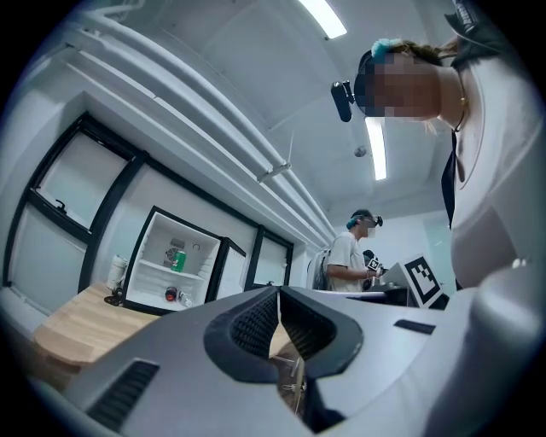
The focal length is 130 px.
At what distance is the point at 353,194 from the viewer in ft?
9.713

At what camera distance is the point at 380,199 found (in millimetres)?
2662

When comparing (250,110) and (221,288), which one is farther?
(250,110)

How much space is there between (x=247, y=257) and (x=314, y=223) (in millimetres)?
1190

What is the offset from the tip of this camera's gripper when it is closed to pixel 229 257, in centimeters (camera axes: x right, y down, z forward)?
(-27.2, 17.1, 62.4)

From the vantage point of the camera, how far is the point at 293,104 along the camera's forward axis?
148.0 centimetres

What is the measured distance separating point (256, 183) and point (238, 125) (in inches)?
27.76

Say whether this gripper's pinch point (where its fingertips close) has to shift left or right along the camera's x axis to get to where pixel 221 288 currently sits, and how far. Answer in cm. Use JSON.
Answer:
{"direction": "left", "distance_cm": 29.8}

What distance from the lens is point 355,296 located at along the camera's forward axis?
97mm

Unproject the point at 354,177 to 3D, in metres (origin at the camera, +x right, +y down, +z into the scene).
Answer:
(1.778, -0.950, 2.498)

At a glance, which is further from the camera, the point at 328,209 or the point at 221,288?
the point at 328,209

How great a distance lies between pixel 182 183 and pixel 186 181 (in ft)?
0.137

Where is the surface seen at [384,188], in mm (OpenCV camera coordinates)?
(2730, -789, 2565)

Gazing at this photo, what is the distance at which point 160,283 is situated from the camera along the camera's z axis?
0.545 metres

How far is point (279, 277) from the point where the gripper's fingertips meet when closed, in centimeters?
225.6

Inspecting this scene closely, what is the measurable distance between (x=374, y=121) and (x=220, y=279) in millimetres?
2204

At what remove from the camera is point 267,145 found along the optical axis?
0.984 m

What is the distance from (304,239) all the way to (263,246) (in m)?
0.842

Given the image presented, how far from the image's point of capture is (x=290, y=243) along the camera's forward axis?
245.8 centimetres

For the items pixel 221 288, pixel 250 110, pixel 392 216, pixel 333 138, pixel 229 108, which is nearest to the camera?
pixel 221 288

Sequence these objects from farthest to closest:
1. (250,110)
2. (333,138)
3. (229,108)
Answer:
(333,138) → (250,110) → (229,108)

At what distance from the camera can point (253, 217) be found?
1739 millimetres

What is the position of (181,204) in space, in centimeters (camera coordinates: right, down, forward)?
(-96.3, -16.2, 116.6)

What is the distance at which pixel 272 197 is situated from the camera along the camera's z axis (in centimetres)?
164.5

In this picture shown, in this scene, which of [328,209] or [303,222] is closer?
[303,222]

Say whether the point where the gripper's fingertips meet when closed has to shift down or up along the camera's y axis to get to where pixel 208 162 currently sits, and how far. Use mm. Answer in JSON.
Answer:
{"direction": "up", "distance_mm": 621}

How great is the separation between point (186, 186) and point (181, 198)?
0.461ft
